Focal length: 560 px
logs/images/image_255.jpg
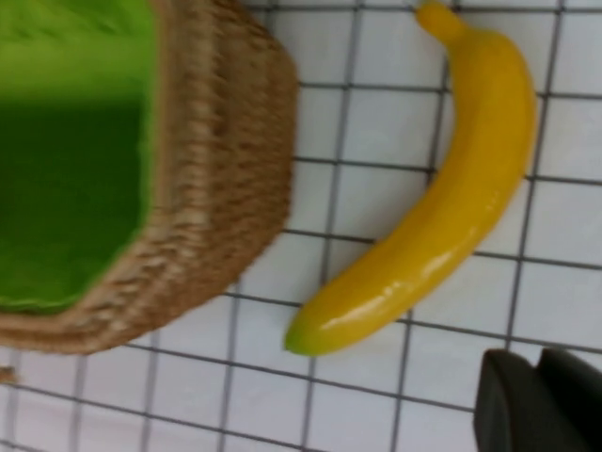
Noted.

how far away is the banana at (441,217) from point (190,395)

around 19.8 cm

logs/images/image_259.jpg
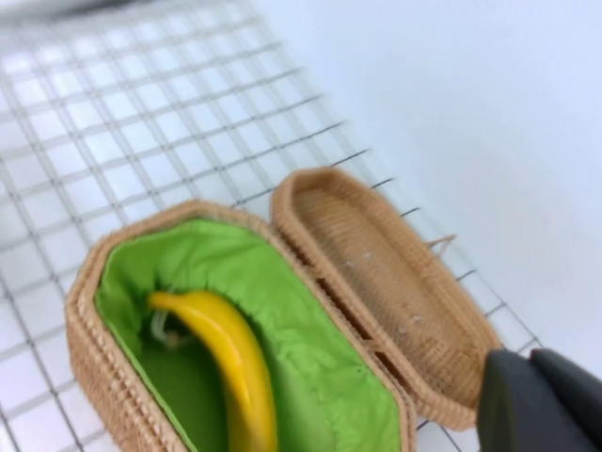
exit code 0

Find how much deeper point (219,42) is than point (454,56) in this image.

around 15.8 cm

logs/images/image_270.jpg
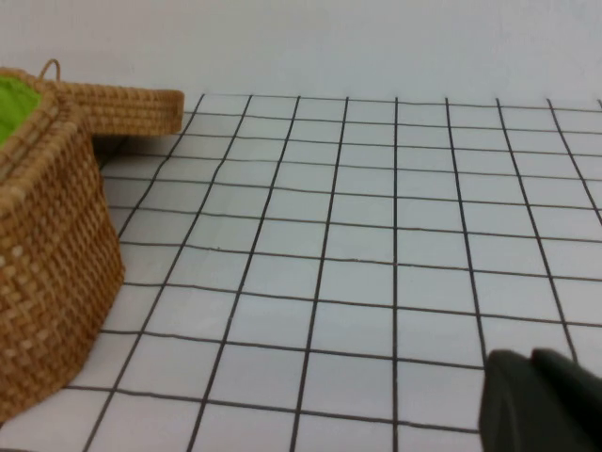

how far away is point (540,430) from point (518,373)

around 1.8 cm

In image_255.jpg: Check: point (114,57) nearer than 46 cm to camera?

yep

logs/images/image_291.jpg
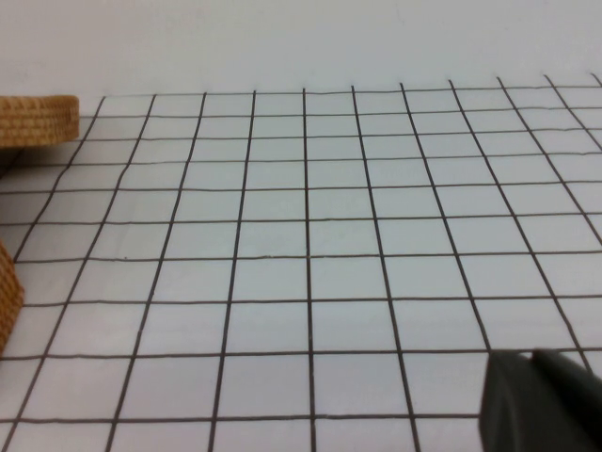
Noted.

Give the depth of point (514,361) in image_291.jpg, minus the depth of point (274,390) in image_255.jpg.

-24.4 cm

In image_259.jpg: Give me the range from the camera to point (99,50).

around 68.5 cm

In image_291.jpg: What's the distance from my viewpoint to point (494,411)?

around 10.6 cm

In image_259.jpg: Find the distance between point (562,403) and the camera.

around 9.4 cm

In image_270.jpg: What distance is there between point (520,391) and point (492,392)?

around 1.4 cm

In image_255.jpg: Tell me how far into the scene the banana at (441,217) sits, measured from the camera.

around 28.1 cm

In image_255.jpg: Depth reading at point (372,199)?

around 32.3 cm

